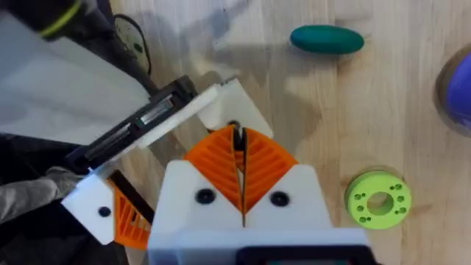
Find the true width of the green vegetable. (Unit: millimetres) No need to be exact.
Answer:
33 millimeters
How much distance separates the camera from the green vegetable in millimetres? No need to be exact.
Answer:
324 millimeters
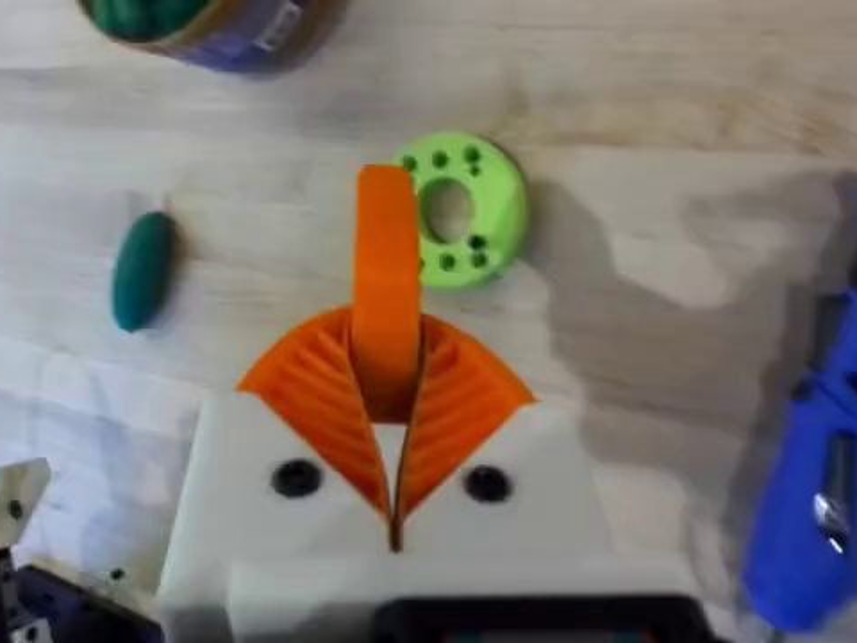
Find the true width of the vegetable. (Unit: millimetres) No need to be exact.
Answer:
44 millimeters
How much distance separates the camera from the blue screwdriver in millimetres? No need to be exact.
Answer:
277 millimeters
